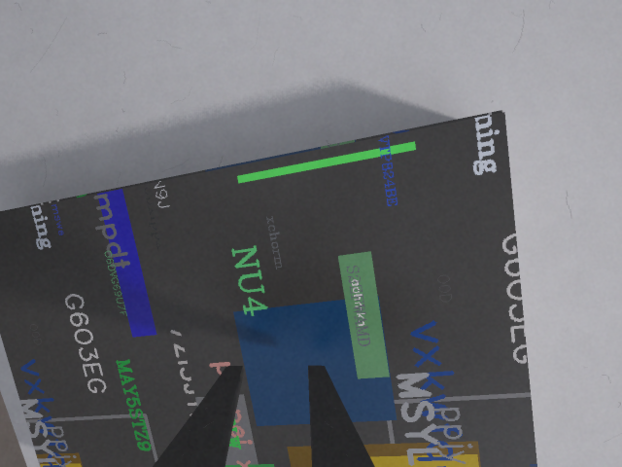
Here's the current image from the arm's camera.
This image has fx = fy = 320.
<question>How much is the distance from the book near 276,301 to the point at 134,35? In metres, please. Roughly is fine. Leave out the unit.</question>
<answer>0.15</answer>
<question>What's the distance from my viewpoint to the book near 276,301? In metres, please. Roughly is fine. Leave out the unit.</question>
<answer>0.14</answer>
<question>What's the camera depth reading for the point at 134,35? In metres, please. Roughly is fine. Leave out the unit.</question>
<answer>0.15</answer>
